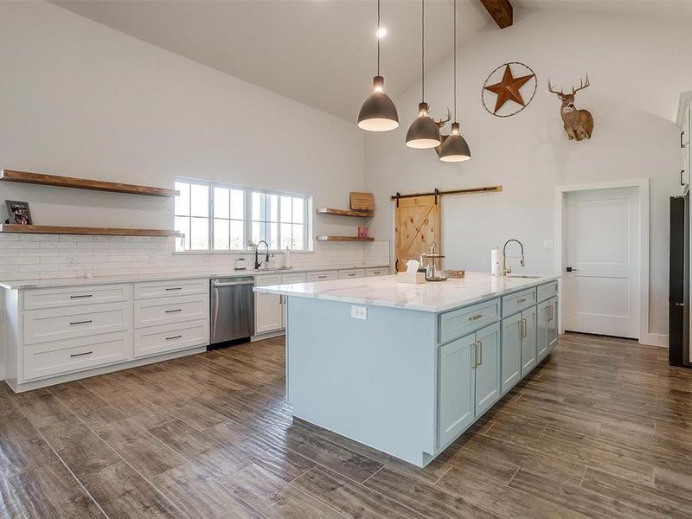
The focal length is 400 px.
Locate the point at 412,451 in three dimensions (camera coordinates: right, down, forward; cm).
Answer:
(37, 105, 217)

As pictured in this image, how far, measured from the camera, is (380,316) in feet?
7.55

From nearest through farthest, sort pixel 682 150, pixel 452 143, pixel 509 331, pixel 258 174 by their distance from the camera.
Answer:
1. pixel 509 331
2. pixel 452 143
3. pixel 682 150
4. pixel 258 174

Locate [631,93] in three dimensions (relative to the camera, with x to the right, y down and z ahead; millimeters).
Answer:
(3509, -2037, 4766)

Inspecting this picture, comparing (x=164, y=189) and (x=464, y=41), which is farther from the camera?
(x=464, y=41)

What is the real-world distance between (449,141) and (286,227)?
339cm

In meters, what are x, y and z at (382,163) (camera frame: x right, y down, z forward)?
(0.68, -1.74, 7.25)

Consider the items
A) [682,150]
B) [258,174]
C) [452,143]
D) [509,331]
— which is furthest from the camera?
[258,174]

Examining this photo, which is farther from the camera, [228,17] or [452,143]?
[228,17]

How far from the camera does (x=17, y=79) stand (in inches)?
150

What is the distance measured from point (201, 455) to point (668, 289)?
17.3ft

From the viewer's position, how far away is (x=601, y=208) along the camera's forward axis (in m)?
5.17

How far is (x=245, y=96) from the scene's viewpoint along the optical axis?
5.64 metres

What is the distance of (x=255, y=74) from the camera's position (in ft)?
18.2

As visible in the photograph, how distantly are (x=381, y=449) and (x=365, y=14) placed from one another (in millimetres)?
5106

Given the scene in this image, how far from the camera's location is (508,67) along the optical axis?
571 cm

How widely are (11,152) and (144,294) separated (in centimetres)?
172

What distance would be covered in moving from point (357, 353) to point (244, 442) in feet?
2.98

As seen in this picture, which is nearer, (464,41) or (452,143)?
(452,143)

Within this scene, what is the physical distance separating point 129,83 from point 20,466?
153 inches

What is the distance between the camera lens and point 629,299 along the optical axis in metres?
4.96

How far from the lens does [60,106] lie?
4.07 meters

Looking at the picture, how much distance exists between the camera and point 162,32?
15.0ft
